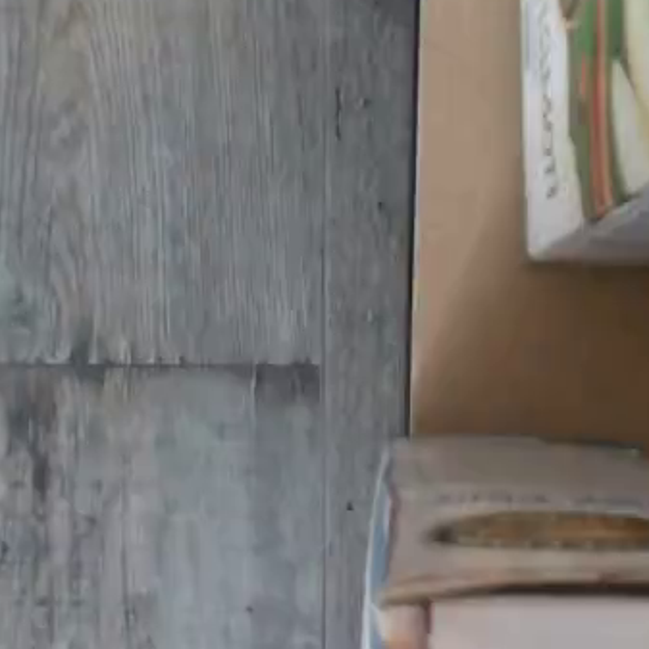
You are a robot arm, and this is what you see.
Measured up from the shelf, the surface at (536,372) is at 0 cm.
